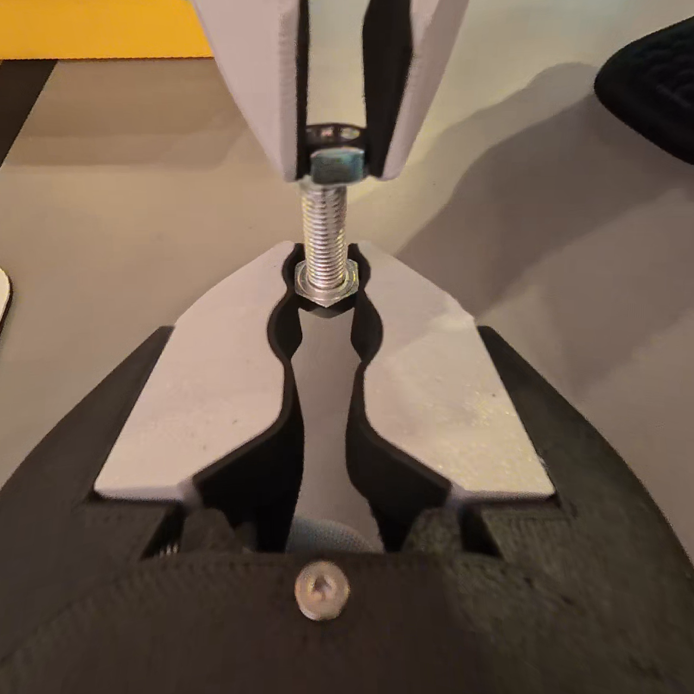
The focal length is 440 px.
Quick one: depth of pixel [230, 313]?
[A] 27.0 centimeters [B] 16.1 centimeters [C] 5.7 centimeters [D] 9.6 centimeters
D
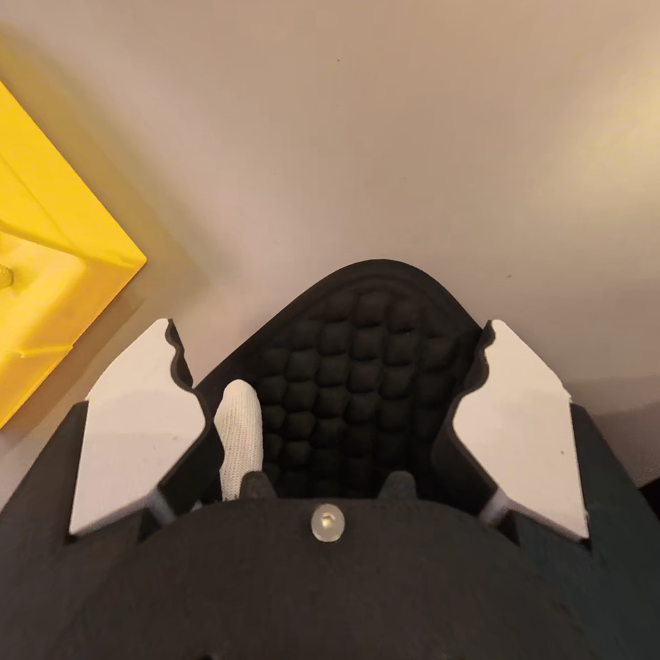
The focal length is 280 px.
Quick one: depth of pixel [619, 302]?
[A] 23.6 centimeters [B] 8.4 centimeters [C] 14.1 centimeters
C
